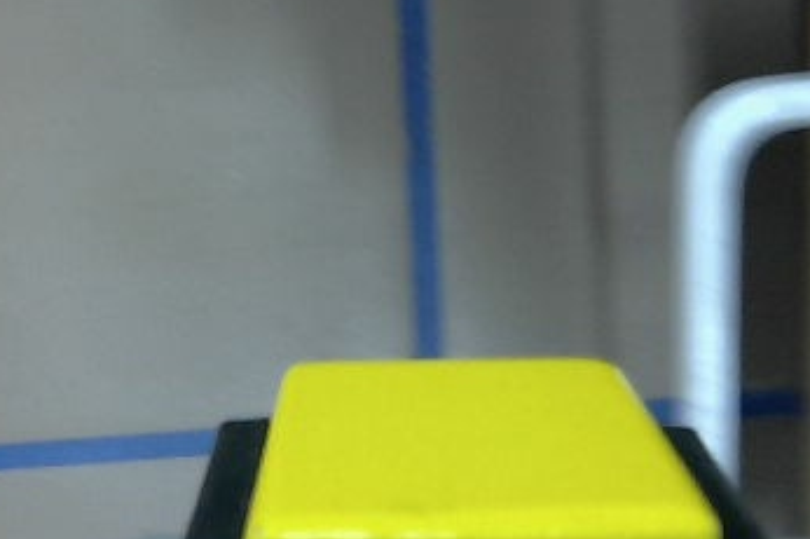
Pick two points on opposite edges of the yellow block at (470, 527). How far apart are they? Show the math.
Real size ~ 4.9 cm
Opposite edges: (249, 527), (717, 527)
Size in the image = 717 - 249 = 468 px
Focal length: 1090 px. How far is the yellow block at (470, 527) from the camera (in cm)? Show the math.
Depth = focal length * real size / size in the image = 1090 * 4.9 / 468 = 11.4 cm
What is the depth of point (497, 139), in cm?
37.4
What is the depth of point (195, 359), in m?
0.39
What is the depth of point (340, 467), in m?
0.13
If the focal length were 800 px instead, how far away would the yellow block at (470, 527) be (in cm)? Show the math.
Depth = focal length * real size / size in the image = 800 * 4.9 / 468 = 8.4 cm
